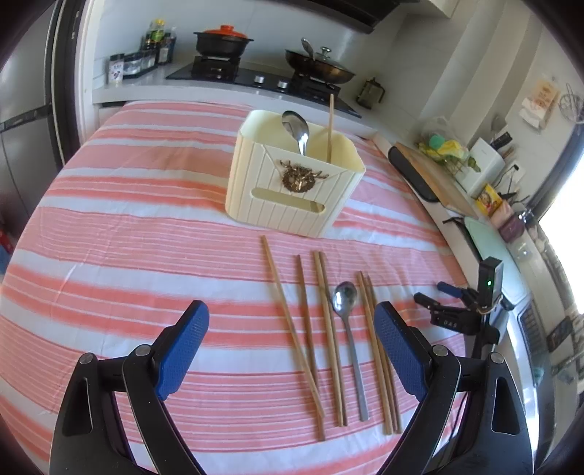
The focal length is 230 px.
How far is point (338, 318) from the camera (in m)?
0.26
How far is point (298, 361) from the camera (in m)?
0.21
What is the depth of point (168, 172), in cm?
32.1
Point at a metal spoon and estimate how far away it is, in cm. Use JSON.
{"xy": [292, 122], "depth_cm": 30.7}
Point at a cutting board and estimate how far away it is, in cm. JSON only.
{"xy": [438, 180], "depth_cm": 55.0}
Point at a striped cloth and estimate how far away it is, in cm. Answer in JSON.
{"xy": [130, 236], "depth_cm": 23.3}
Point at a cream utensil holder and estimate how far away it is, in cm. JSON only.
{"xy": [268, 165], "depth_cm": 24.1}
